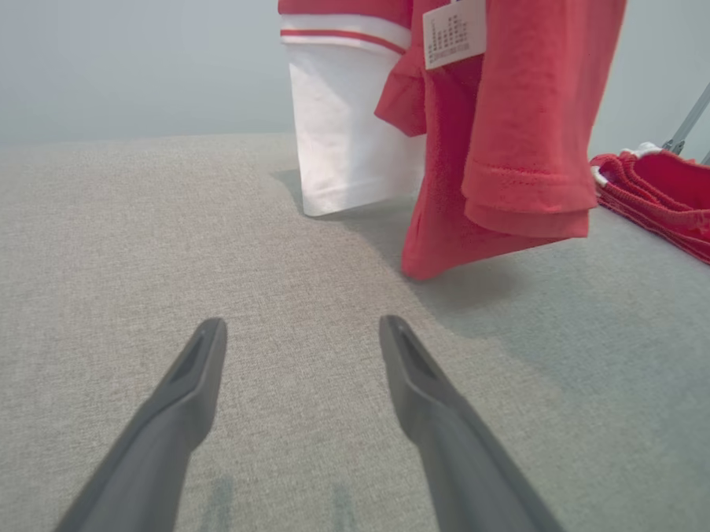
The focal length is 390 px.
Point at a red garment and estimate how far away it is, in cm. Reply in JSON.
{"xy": [671, 193], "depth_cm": 33.6}
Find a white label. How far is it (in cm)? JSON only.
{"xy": [454, 30], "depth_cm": 17.3}
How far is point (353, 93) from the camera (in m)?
0.253
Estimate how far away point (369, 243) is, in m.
0.269
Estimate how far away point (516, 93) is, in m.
0.151
